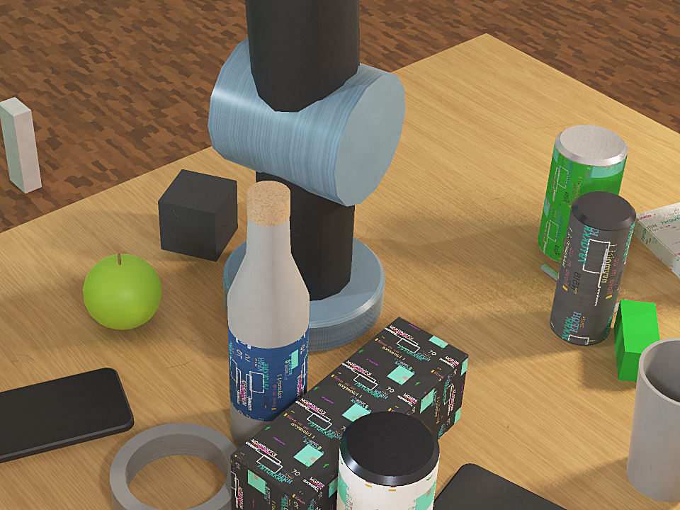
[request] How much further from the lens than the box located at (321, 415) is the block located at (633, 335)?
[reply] 14.4cm
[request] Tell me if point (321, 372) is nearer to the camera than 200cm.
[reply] yep
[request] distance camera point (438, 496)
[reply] 90.8cm
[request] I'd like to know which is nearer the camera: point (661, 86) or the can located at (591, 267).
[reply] the can located at (591, 267)
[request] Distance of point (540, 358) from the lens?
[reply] 104.5cm
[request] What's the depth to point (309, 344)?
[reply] 102.9cm
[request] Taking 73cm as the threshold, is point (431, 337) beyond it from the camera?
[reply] yep
